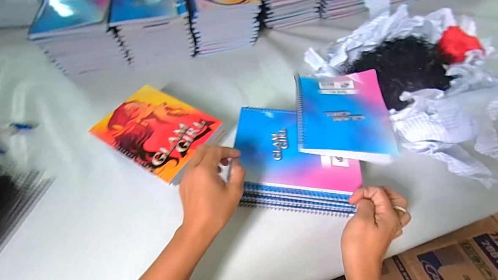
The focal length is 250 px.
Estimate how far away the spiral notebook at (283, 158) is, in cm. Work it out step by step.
Endpoints: (234, 145), (359, 162)
Real size ≈ 20.6 cm
Apparent size = √((359 − 234)² + (162 − 145)²) = 126 px
Distance from the camera = focal length × real size / apparent size = 250 × 20.6 / 126 = 40.9 cm
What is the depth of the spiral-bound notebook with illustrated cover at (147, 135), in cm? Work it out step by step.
Endpoints: (93, 125), (179, 181)
Real size ≈ 18.7 cm
Apparent size = √((179 − 93)² + (181 − 125)²) = 103 px
Distance from the camera = focal length × real size / apparent size = 250 × 18.7 / 103 = 45.4 cm
